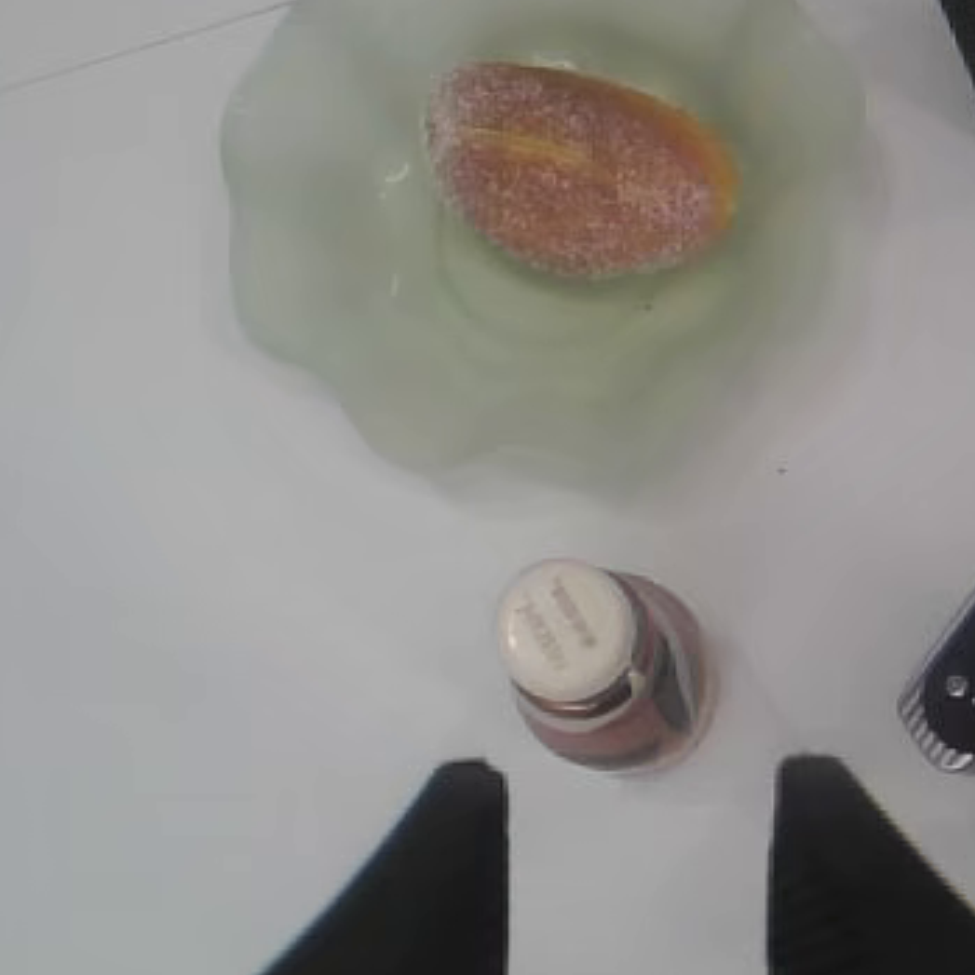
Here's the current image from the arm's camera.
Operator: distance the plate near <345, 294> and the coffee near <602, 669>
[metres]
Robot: That's roughly 0.227 metres.
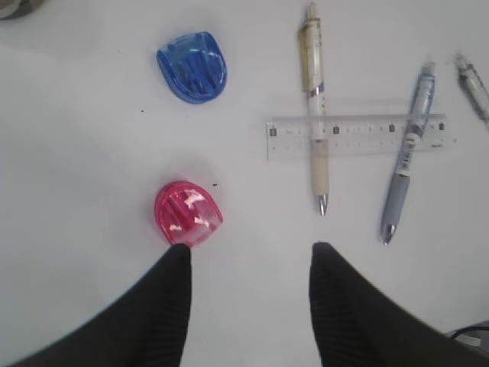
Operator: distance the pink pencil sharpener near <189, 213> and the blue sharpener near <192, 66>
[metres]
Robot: That's roughly 0.088 metres.
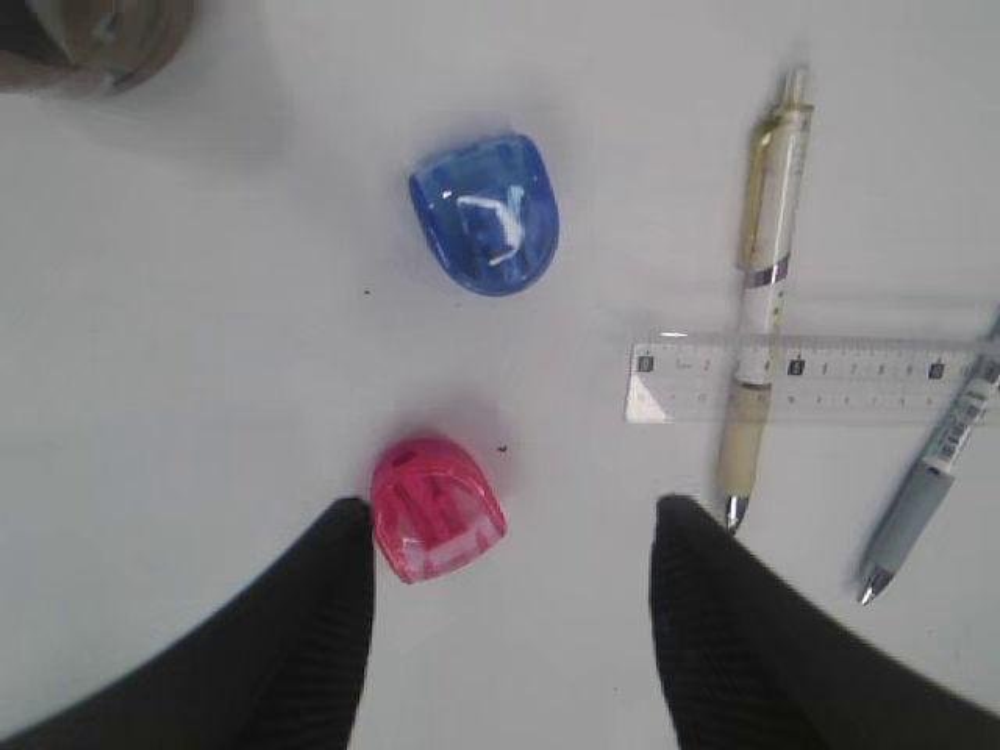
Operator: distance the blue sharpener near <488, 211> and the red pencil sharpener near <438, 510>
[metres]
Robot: That's roughly 0.088 metres.
